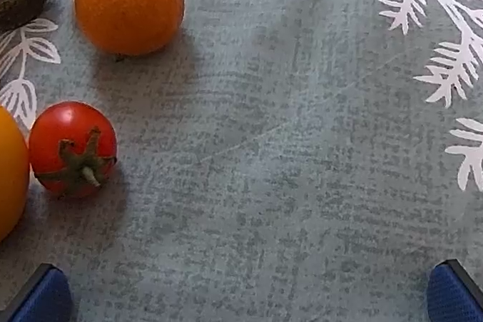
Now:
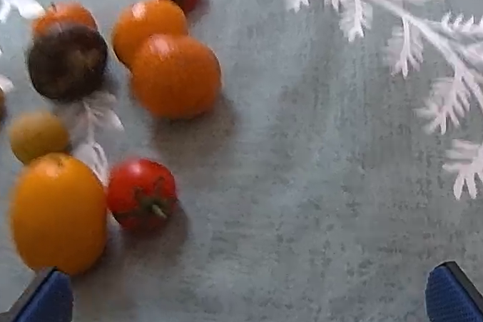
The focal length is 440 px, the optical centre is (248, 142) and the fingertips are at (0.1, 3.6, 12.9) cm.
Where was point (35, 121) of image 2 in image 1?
out of view
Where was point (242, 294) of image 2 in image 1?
[193, 290]
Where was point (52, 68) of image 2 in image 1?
out of view
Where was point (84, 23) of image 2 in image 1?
out of view
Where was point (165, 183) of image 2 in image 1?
[101, 137]
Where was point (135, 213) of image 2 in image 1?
[62, 176]
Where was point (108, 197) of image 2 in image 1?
[30, 151]
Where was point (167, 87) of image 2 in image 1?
[117, 14]
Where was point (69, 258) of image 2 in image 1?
out of view
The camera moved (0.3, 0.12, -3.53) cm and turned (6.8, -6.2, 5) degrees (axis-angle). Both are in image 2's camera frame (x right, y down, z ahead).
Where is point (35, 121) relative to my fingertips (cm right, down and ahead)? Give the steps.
In image 1: out of view, so can't triangulate
Depth: about 18.4 cm
Right of the camera: about -9.7 cm
Down from the camera: about -0.9 cm
Offset = (right, down, depth) - fingertips = (-9.7, -0.9, 18.4) - (0.1, 3.6, 12.9) = (-9.8, -4.5, 5.5) cm
Would closing now pinch that exact spot? no
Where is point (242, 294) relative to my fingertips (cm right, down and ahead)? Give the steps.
In image 1: (193, 290)
Lens distortion: small
Corrected for the turn = (193, 290) rotated by (-6.8, 6.2, -5) degrees = (255, 352)
Shift in y = 352 - 294 = 58 px
Pixels from centre = 352 - 142 = 210 px
Depth = (focal length * move down - pixels from centre * move ahead) / shift = (440 * 0.12 - 210 * (-3.53)) / 58 = (52.8 - (-741.3)) / 58 = 794.1 / 58 = 13.7 cm
Right of the camera: about -0.2 cm
Down from the camera: about 4.9 cm
Offset = (right, down, depth) - fingertips = (-0.2, 4.9, 13.7) - (0.1, 3.6, 12.9) = (-0.3, 1.3, 0.8) cm
Would closing now pinch that exact spot? maybe
